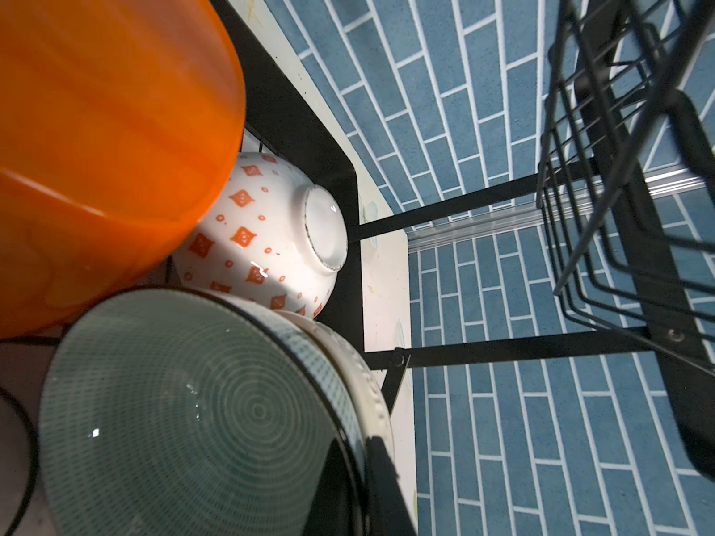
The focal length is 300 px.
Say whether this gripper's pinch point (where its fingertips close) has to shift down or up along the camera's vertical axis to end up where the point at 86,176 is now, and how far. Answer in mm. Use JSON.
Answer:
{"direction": "up", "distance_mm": 71}

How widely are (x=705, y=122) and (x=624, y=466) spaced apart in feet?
1.565

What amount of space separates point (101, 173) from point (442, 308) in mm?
629

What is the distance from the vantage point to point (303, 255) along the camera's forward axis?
0.524ft

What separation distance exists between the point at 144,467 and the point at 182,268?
0.080 metres

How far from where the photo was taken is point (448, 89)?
0.421m

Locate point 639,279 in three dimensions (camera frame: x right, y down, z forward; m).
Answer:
(0.144, 0.005, 0.156)

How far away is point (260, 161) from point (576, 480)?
0.572 meters

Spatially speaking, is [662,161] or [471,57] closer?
[471,57]

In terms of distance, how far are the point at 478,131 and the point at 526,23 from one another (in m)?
0.135

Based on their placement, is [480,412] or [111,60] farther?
[480,412]

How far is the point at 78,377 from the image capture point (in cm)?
10.0

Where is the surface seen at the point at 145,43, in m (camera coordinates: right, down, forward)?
(-0.051, -0.050, 0.073)

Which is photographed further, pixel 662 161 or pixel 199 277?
pixel 662 161

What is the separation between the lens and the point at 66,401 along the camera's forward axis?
10.0 cm

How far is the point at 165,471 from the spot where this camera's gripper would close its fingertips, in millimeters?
81

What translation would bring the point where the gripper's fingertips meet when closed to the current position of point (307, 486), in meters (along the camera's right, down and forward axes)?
(-0.018, 0.026, 0.023)

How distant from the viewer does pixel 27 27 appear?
0.177ft

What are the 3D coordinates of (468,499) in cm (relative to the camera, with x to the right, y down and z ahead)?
(18.2, 35.5, 48.2)

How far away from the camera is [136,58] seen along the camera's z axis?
0.071 meters

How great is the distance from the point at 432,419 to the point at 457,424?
45 mm

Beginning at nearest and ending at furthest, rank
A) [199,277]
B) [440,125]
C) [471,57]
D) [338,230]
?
[199,277] < [338,230] < [471,57] < [440,125]

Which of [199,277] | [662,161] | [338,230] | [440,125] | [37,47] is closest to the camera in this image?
[37,47]

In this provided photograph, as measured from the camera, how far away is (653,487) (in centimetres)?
39.5

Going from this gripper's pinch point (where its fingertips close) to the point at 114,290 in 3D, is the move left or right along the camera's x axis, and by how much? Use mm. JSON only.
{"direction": "left", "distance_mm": 70}

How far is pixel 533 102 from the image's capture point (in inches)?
17.02

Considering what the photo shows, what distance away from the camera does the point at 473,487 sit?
1.591 ft
